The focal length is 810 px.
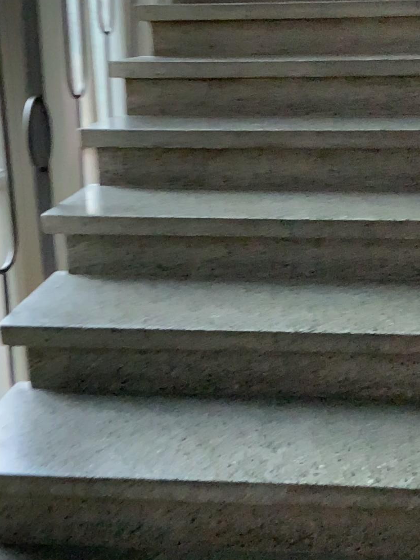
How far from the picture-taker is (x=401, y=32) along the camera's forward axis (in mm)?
2520

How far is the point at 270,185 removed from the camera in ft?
6.97

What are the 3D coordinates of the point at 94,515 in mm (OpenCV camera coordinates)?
(-204, 416, 1447)

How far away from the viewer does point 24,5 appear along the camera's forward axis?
243cm

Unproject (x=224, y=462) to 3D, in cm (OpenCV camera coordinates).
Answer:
(3, 32, 144)

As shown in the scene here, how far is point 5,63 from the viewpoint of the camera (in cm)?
260

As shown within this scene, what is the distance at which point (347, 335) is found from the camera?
5.33 ft

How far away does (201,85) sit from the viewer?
2.40m

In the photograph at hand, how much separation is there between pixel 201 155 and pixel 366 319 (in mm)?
716

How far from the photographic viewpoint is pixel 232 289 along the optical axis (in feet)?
6.12

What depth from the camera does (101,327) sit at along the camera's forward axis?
167 centimetres

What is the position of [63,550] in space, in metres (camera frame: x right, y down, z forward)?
(-0.26, 0.48, 1.46)

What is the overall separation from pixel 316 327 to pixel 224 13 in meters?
1.52

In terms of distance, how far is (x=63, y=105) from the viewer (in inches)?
93.5

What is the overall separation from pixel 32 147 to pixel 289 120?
771 mm
